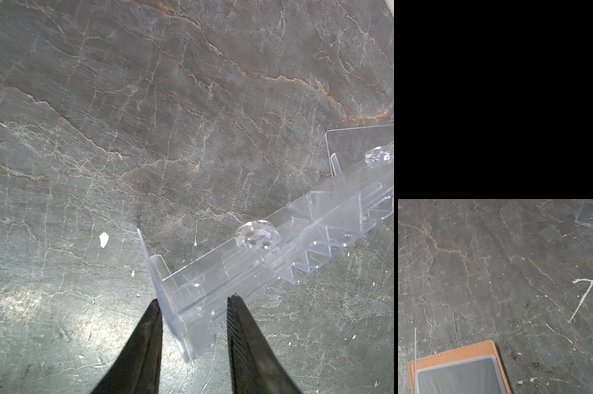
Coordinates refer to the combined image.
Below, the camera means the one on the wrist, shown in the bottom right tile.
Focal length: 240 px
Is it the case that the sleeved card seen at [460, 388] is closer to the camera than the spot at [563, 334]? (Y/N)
Y
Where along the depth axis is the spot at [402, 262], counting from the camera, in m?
0.362 m
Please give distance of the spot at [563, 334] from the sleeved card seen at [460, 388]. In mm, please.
132 mm
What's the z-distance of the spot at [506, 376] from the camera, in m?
0.285 m
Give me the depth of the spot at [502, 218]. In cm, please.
41.7 cm
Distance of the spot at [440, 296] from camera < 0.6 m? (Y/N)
Y
